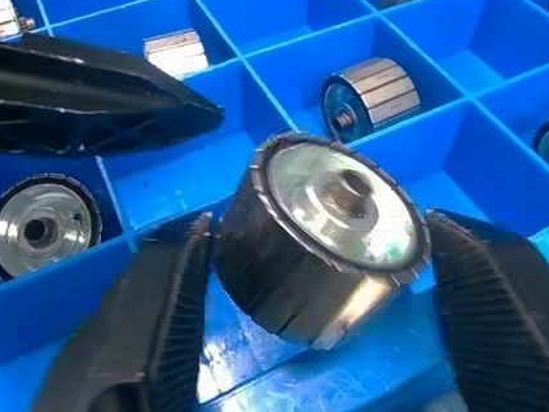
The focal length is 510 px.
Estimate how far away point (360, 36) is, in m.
0.187
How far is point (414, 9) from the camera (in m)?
0.191
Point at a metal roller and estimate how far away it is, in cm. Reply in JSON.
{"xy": [323, 237], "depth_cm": 8.4}
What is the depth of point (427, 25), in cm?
20.0
